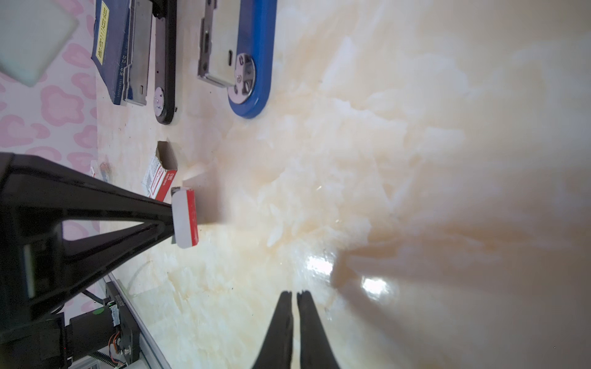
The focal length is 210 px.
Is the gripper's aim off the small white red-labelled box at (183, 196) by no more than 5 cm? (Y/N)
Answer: N.
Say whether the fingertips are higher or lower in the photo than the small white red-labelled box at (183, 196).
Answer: Lower.
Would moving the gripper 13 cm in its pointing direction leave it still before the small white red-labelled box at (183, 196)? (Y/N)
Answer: N.
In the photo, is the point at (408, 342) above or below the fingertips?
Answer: Below.
